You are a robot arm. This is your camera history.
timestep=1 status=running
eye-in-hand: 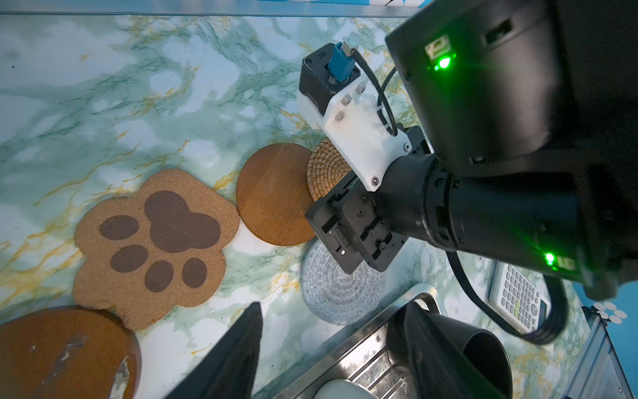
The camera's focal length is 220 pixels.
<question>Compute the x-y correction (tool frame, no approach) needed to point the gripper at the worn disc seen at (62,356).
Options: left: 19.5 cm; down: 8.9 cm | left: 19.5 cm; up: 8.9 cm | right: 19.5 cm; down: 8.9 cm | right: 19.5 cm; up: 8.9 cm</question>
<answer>left: 19.5 cm; down: 8.9 cm</answer>
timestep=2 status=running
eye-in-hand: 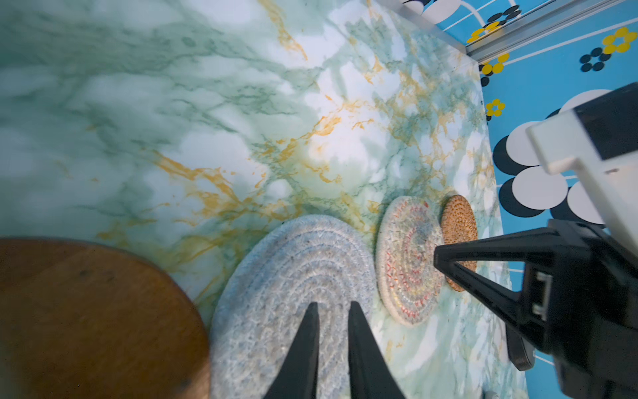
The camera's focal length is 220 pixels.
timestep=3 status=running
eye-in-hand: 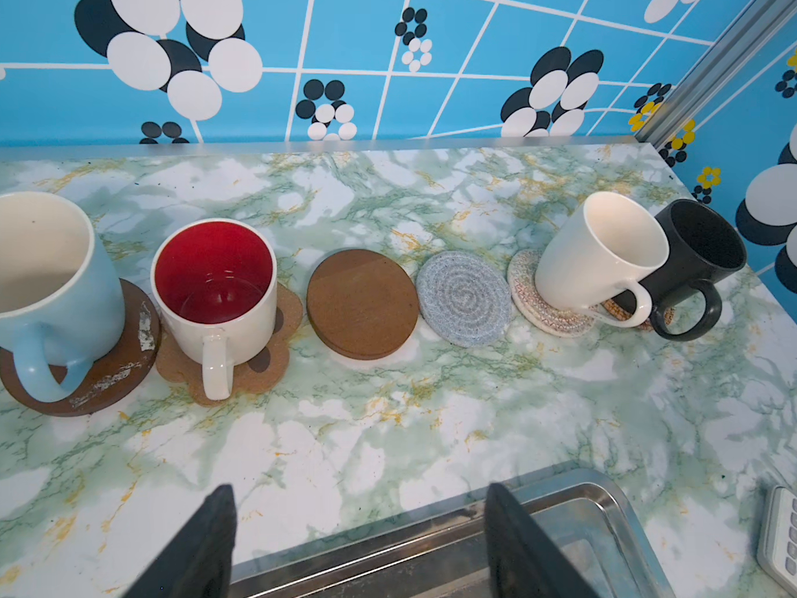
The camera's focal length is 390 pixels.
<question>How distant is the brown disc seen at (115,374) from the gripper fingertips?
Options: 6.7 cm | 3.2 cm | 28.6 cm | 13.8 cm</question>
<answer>28.6 cm</answer>
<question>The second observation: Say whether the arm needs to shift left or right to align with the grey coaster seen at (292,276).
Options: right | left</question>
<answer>left</answer>
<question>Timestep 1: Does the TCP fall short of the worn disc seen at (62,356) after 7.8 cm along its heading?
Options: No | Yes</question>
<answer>No</answer>
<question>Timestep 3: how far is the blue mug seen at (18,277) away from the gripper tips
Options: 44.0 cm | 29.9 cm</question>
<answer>29.9 cm</answer>
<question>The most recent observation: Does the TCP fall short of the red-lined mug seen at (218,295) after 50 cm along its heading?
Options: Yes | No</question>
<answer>No</answer>
